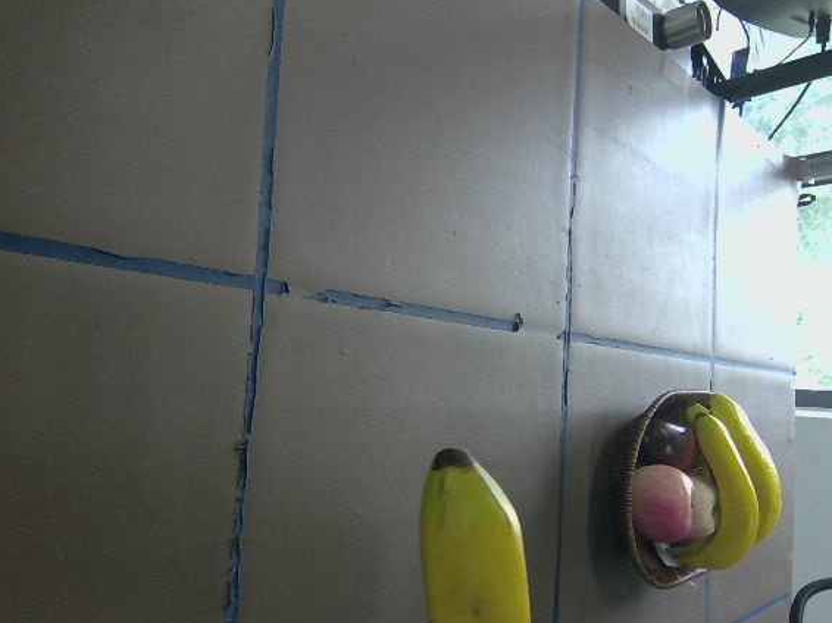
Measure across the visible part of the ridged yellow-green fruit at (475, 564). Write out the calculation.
Actual span ≈ 3.3 cm
Edges: (423, 570), (524, 559)
Span in the image = √((524 − 423)² + (570 − 559)²) = 102 px
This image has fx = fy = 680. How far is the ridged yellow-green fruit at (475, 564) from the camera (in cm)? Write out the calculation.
Distance from the camera = focal length × actual span / span in the image = 680 × 3.3 / 102 = 22.0 cm
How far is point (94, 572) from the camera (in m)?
0.388
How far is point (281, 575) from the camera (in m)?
0.476
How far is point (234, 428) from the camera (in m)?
0.453
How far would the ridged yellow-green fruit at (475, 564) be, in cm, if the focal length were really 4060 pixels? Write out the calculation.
Distance from the camera = focal length × actual span / span in the image = 4060 × 3.3 / 102 = 131.4 cm
